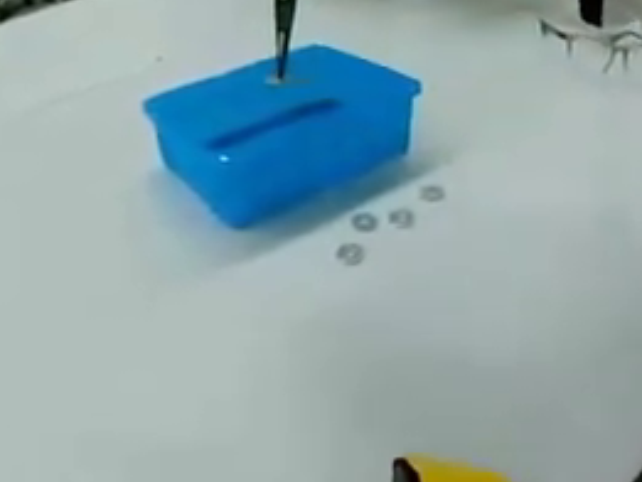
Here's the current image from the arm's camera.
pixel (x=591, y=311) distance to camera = 10.1 inches
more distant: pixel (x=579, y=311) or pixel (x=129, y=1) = pixel (x=129, y=1)
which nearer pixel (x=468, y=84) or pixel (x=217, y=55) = pixel (x=468, y=84)
